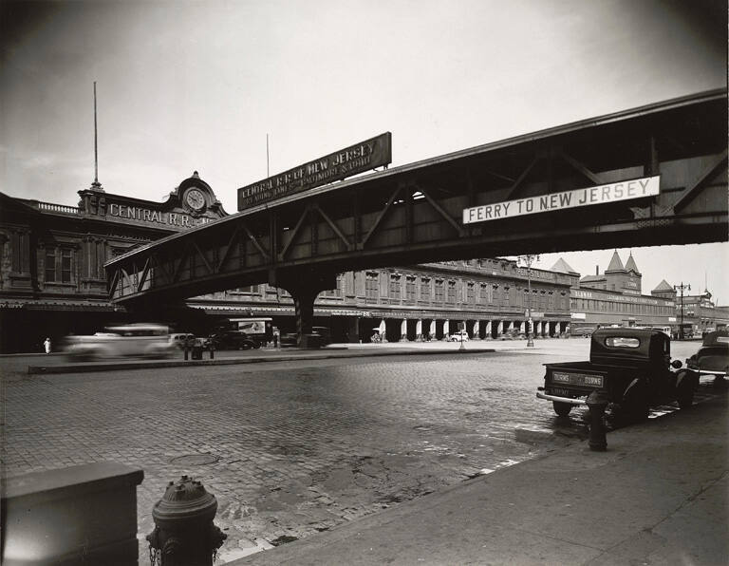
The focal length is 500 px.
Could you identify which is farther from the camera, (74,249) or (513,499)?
(74,249)

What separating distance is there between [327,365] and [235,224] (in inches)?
451

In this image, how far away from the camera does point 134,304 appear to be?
1633 inches

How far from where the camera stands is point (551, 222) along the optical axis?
14.7m

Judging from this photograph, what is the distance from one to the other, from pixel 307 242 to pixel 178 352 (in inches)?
593

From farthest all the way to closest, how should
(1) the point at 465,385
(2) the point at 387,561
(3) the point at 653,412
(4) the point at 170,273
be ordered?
(4) the point at 170,273 → (1) the point at 465,385 → (3) the point at 653,412 → (2) the point at 387,561

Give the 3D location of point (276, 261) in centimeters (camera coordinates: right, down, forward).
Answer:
(-448, -109, 2530)

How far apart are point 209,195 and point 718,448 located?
48983 millimetres

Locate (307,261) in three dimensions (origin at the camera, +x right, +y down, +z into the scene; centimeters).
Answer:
(-268, -99, 2308)

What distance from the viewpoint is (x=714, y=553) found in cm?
386

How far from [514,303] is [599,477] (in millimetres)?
76810

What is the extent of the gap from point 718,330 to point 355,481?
15.8 m

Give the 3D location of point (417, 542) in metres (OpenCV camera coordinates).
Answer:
(0.44, 2.15, 4.09)

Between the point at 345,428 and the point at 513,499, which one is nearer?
the point at 513,499

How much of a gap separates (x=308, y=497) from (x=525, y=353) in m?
30.8

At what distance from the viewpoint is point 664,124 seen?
12.7 metres

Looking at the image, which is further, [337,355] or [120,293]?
[120,293]

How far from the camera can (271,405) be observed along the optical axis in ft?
38.2

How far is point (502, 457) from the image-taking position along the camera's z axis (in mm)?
7352

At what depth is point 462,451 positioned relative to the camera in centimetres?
764

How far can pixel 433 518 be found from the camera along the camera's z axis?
4613 millimetres

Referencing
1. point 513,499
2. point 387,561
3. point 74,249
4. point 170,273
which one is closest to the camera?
point 387,561

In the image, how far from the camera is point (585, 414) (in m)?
10.4
